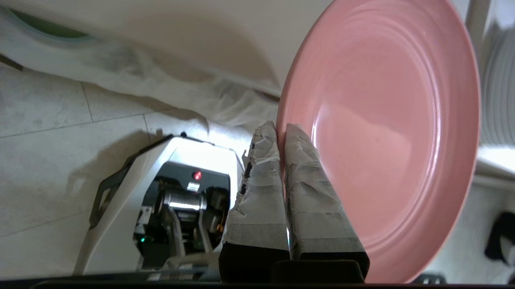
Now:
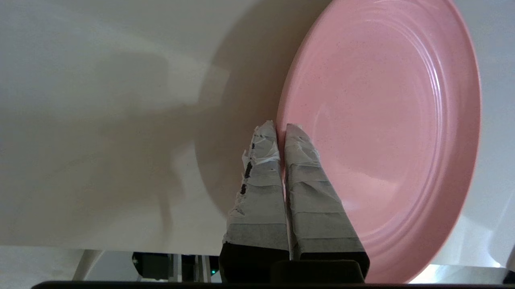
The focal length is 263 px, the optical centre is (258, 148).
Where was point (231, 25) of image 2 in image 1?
out of view
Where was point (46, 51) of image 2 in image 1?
out of view
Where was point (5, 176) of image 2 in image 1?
out of view
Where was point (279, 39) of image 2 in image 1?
out of view
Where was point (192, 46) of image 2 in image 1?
out of view
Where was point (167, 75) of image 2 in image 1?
out of view
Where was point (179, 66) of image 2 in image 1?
out of view
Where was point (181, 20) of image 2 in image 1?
out of view
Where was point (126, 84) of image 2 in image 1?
out of view
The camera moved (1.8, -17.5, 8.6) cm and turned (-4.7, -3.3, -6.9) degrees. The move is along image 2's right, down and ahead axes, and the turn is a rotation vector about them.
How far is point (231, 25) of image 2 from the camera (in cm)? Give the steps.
Match in image 1: out of view, so can't triangulate
Depth ≈ 14.1 cm
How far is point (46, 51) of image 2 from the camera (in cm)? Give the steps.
Match in image 1: out of view, so can't triangulate
Depth ≈ 11.1 cm
